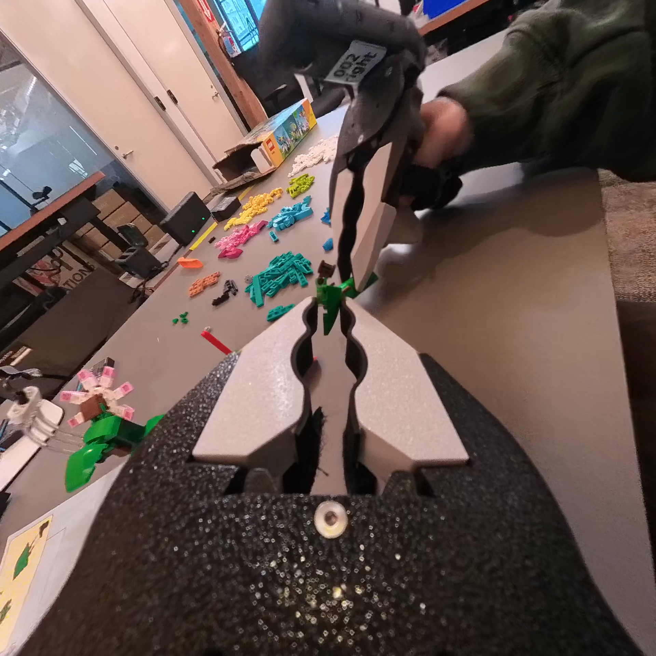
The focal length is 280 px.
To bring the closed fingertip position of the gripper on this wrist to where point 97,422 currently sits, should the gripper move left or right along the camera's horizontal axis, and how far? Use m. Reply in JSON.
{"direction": "left", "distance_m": 0.180}

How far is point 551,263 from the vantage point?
0.182 meters

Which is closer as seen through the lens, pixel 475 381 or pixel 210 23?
pixel 475 381

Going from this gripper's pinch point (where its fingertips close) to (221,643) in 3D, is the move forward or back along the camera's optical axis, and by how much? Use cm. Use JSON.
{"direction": "back", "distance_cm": 11.5}

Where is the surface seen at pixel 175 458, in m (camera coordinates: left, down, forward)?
(0.035, 0.030, 0.063)

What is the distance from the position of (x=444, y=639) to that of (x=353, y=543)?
1.6 centimetres

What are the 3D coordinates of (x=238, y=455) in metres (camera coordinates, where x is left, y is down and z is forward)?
(0.021, 0.030, 0.064)

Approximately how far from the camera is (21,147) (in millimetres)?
2704

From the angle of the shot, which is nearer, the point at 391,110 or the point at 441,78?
the point at 391,110

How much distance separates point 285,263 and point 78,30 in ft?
15.947

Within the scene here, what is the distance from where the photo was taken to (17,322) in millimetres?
1646

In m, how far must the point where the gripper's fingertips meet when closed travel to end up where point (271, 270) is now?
0.196

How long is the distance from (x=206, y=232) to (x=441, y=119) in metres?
0.510

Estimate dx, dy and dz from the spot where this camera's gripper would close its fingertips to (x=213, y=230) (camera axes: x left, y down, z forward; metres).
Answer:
(0.237, -0.186, 0.416)

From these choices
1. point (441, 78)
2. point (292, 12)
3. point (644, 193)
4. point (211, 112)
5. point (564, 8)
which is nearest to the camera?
point (292, 12)

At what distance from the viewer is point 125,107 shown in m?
3.339

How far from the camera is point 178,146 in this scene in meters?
3.867

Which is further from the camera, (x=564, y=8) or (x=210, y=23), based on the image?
(x=210, y=23)

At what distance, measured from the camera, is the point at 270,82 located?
2223 millimetres

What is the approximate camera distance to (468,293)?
0.196 metres

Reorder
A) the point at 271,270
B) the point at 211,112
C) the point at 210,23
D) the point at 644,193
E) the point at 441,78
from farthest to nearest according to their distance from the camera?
the point at 211,112 > the point at 210,23 > the point at 644,193 > the point at 441,78 > the point at 271,270

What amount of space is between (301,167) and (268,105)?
224.3 centimetres

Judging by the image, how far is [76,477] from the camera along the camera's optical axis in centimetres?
18.6

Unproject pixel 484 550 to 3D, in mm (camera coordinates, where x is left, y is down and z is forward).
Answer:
(-26, 37, 46)

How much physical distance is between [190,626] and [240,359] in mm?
63

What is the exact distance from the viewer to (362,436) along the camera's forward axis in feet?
0.230

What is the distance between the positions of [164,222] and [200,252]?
113 mm
